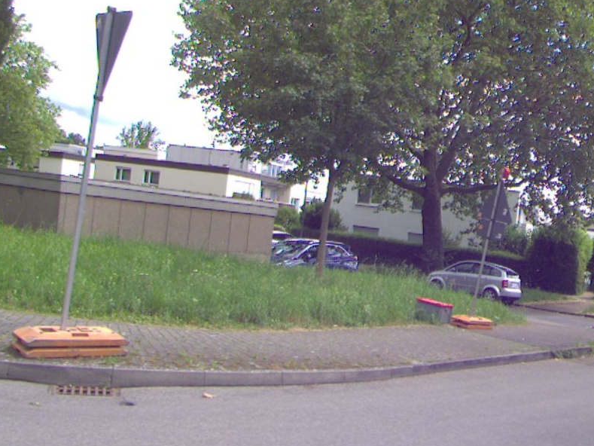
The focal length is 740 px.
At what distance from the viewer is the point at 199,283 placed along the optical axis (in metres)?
10.6

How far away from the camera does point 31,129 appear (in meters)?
69.7

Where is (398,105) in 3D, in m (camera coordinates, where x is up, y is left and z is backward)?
(2.29, -2.06, -14.98)

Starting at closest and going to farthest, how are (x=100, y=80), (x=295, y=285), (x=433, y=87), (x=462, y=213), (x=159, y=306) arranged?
(x=100, y=80) < (x=159, y=306) < (x=295, y=285) < (x=433, y=87) < (x=462, y=213)

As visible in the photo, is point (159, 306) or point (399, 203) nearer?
point (159, 306)

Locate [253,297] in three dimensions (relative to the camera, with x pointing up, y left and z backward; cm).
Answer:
(-102, 57, -1086)

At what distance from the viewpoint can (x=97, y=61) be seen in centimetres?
720

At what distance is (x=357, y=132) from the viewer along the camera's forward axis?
1463cm

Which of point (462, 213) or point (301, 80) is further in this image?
point (462, 213)

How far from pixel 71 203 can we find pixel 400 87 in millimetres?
7488

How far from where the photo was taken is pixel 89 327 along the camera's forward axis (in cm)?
850

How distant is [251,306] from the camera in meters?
10.2

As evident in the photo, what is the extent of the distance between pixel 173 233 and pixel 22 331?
37.2 feet

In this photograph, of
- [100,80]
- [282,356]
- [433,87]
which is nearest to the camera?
[100,80]

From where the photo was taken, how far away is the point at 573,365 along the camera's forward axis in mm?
11483

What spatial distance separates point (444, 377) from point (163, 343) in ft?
10.8

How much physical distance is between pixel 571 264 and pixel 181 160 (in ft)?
170

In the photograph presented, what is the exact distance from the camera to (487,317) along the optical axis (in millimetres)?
15202

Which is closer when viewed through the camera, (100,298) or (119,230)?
(100,298)

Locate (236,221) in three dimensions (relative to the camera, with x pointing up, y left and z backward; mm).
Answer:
(23, 1465, -20148)

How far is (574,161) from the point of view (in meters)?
28.4

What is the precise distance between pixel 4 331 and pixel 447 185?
34371 mm

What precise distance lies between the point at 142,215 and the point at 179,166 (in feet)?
159
